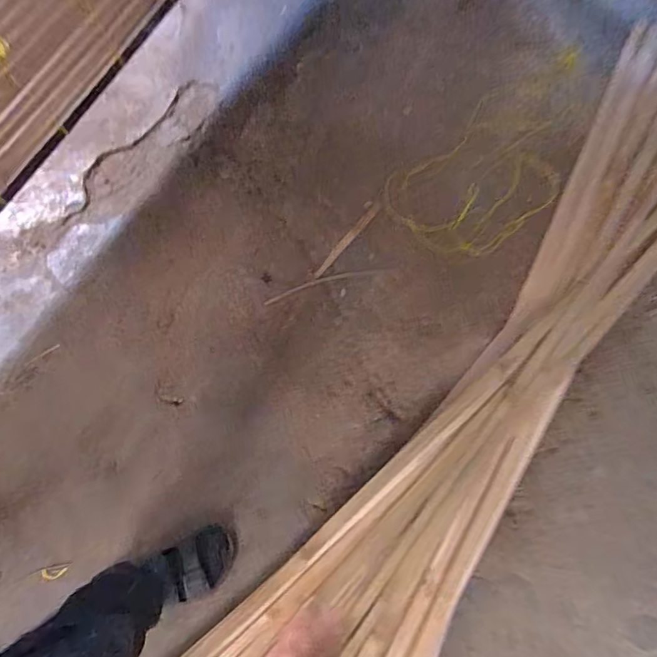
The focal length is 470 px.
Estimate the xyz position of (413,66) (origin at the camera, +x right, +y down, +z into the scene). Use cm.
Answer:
(20.6, -63.3, 114.1)

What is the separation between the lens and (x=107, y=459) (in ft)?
2.96

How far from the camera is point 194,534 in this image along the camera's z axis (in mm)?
820

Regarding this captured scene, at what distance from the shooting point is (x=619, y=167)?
3.227 feet

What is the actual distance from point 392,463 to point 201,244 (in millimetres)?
598

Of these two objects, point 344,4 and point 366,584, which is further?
point 344,4

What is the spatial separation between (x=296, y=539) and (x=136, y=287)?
58.2cm

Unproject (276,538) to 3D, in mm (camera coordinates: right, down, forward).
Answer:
(-91, 369, 833)

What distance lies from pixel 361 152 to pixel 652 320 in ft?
2.30

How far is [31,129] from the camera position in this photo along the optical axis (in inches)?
34.15

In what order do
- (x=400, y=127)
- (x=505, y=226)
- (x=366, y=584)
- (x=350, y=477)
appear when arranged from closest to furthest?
(x=366, y=584)
(x=350, y=477)
(x=505, y=226)
(x=400, y=127)

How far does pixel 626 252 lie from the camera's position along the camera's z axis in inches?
35.49

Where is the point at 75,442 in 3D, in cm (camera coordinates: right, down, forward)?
(-48.6, 21.9, 90.9)

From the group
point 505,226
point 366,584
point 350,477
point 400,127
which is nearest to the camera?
point 366,584

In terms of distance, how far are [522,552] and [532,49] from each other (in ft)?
3.63

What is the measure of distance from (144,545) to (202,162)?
810mm

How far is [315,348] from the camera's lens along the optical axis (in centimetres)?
95.0

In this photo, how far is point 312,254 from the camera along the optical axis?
1064mm

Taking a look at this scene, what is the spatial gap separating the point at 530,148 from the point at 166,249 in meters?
0.82

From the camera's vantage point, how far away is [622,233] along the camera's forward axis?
92.1cm

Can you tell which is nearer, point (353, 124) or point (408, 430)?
point (408, 430)

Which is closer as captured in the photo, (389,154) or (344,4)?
(389,154)

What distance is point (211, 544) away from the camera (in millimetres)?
815
